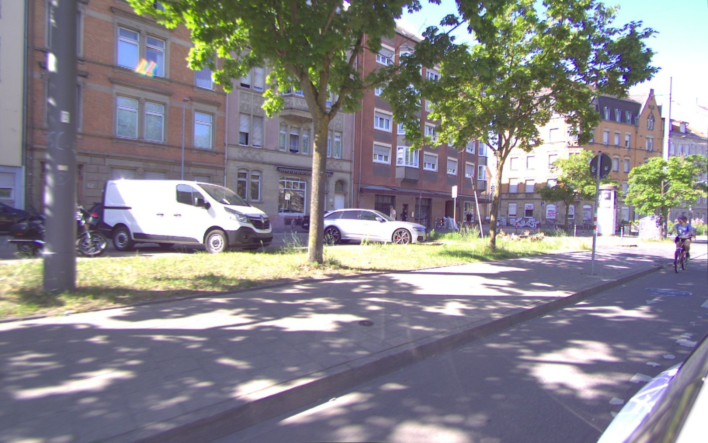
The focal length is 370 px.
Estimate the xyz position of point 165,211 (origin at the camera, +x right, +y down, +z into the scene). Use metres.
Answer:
(-4.98, -0.15, 9.93)

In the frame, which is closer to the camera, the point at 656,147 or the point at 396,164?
the point at 396,164

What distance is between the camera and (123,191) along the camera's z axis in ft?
34.1

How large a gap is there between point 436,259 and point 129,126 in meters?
18.6

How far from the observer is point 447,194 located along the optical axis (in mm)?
34202

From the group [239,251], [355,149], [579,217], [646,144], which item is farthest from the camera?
[646,144]

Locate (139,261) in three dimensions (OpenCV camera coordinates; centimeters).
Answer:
(-425, 86, 743)

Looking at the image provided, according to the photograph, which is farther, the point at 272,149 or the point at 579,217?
the point at 579,217

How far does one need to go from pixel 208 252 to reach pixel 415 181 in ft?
87.4

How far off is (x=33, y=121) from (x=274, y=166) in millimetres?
12572

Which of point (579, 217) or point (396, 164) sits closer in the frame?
point (396, 164)

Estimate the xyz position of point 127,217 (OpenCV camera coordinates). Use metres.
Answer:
(-6.25, 0.00, 10.29)

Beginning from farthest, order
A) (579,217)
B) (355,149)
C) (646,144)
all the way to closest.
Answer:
(646,144) > (579,217) > (355,149)

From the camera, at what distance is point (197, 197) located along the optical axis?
1097 centimetres

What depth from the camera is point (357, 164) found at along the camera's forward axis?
2931 centimetres

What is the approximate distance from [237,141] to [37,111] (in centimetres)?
983

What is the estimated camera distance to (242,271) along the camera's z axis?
22.7ft

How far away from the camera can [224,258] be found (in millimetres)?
8479

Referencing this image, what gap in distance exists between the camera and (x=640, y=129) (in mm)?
53447

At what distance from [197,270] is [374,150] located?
81.8ft

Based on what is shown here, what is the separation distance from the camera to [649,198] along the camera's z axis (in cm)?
2596

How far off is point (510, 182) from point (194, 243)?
54.0 meters

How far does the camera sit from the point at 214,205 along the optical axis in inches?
376
